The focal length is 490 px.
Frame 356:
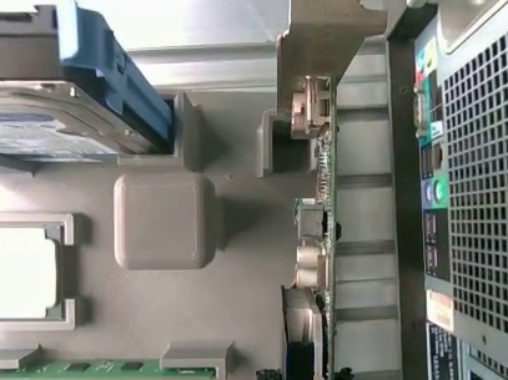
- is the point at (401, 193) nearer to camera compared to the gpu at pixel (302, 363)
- nope
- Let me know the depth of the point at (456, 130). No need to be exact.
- 22cm
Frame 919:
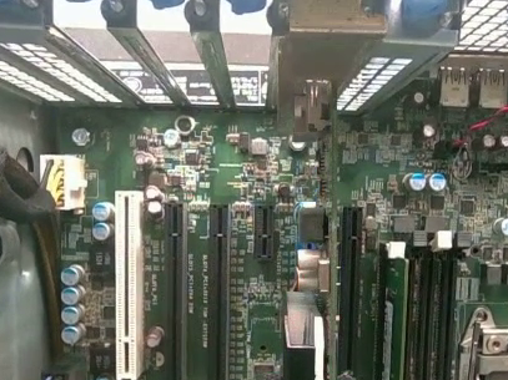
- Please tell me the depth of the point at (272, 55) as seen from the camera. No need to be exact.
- 15cm
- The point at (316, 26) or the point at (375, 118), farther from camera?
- the point at (375, 118)
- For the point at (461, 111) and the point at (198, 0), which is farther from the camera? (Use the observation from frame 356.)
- the point at (198, 0)
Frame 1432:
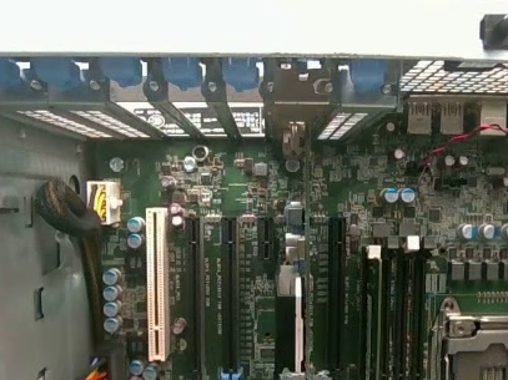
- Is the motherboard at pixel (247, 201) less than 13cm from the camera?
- nope
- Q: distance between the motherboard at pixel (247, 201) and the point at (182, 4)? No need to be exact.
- 16cm
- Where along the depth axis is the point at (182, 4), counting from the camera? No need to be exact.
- 14cm
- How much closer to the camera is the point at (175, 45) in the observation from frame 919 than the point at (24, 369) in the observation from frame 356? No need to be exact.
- 12cm
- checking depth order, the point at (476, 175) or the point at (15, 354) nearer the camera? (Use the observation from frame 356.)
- the point at (476, 175)
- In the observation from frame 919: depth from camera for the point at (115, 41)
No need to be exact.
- 14cm
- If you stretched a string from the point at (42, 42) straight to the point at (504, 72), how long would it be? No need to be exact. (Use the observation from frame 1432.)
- 18cm
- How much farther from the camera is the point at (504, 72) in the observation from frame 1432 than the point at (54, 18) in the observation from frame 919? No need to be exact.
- 8cm
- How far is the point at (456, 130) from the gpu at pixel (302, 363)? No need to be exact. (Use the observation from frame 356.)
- 14cm
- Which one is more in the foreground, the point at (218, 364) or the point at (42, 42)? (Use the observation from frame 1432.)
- the point at (42, 42)
